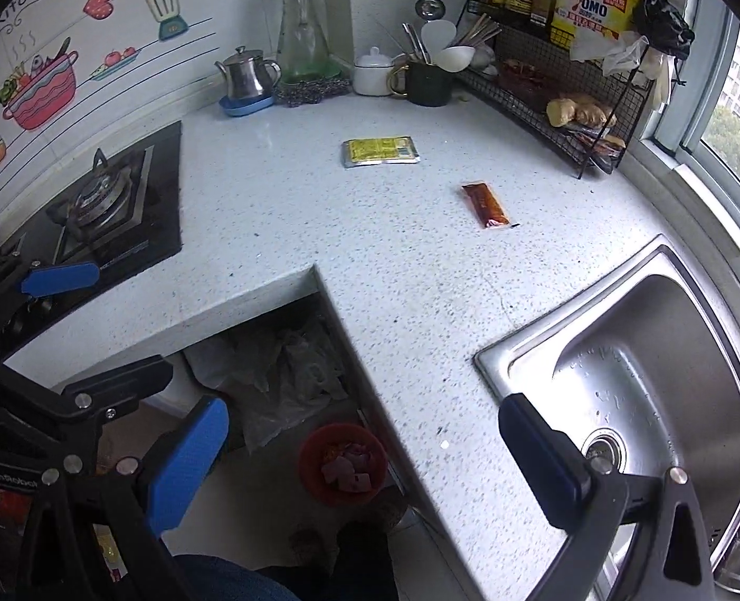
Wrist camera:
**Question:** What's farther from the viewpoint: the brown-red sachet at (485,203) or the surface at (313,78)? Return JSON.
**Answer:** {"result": "surface at (313,78)"}

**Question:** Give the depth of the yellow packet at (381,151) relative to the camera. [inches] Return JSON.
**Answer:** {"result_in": 15.7}

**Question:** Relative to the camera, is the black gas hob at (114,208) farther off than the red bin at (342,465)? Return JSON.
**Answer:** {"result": false}

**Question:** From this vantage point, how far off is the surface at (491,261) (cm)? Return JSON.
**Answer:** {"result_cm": 30.8}

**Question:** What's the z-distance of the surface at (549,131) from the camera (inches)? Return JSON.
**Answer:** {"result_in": 15.7}

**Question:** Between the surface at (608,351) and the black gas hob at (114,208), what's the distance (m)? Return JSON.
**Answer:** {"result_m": 0.854}

